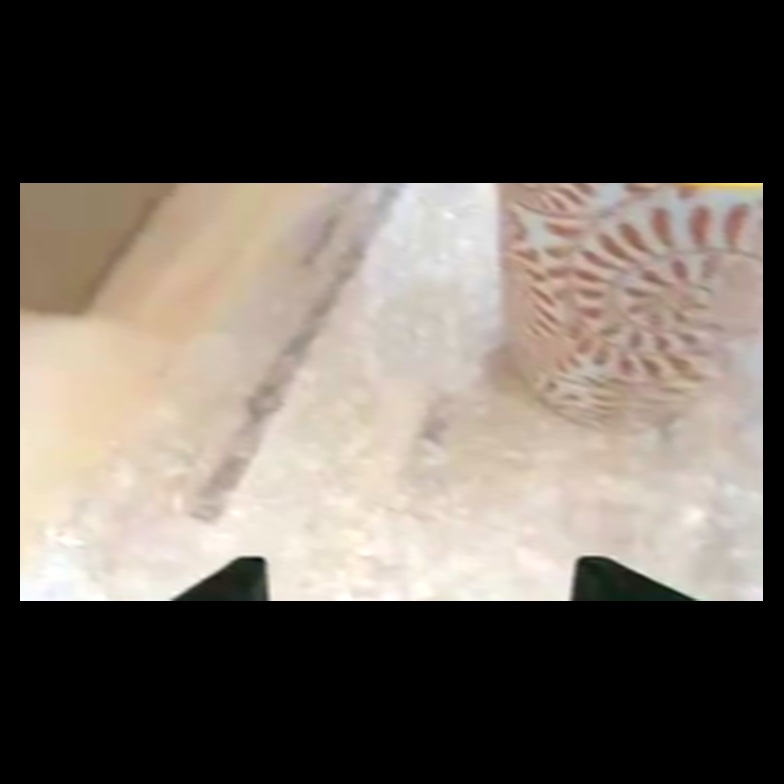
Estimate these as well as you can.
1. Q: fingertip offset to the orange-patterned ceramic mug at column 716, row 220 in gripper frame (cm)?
5.6 centimeters right, 5.2 centimeters up, 4.9 centimeters forward.
